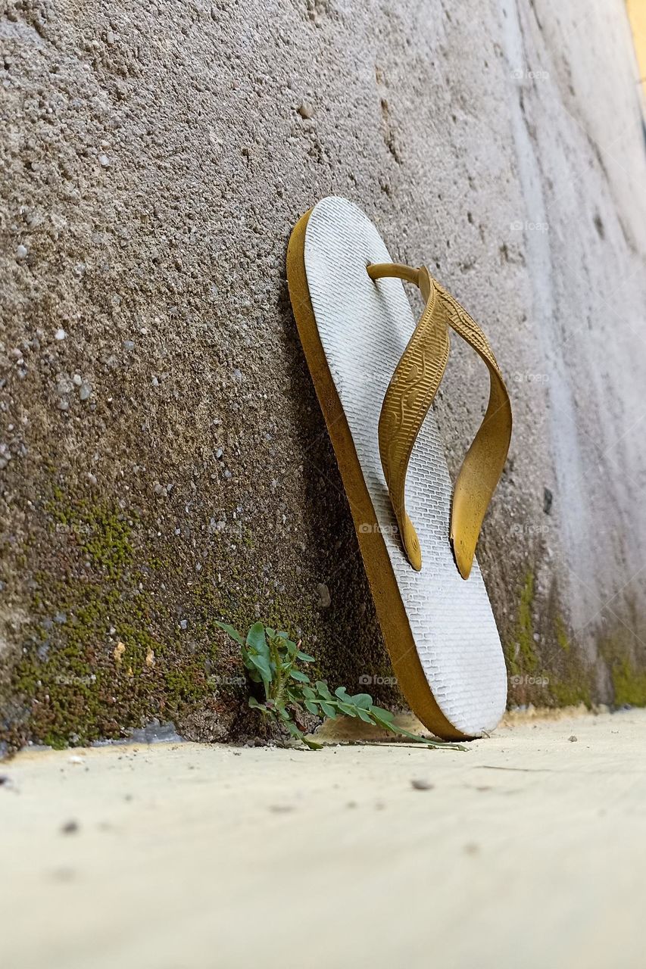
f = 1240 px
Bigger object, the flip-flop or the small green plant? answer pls the flip-flop
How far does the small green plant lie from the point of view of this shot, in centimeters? 52.8 cm
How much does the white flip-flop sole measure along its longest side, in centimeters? 26.7 cm
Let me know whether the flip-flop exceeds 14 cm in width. no
